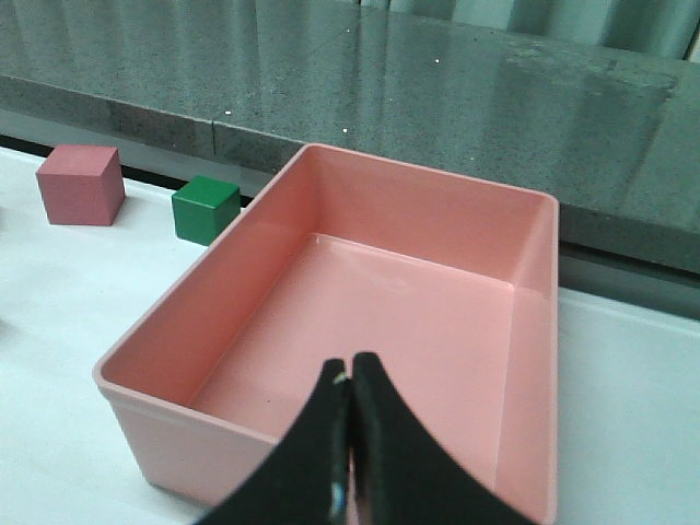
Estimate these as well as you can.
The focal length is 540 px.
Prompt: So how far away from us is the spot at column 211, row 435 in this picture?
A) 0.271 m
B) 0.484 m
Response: A) 0.271 m

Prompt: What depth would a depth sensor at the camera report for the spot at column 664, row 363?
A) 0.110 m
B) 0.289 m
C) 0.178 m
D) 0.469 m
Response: D) 0.469 m

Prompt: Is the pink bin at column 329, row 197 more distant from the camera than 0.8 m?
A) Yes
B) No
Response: B) No

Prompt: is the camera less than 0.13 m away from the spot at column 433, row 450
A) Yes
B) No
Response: A) Yes

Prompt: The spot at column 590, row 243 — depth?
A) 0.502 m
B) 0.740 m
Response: A) 0.502 m

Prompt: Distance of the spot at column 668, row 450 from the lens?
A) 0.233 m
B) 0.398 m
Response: B) 0.398 m

